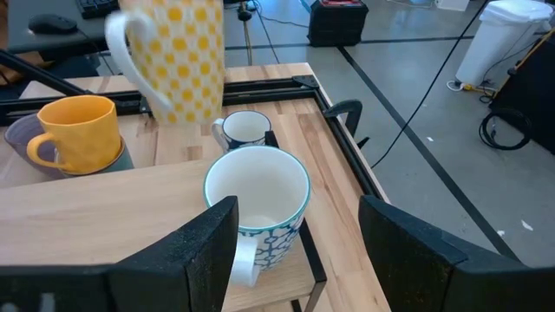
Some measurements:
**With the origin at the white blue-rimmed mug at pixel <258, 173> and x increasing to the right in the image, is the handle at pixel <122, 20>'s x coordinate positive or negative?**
negative

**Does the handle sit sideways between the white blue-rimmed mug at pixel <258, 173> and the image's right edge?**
no

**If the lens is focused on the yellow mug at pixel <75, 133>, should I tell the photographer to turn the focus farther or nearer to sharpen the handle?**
nearer

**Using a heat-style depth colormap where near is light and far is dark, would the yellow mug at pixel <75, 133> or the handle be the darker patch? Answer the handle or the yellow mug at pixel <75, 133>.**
the yellow mug

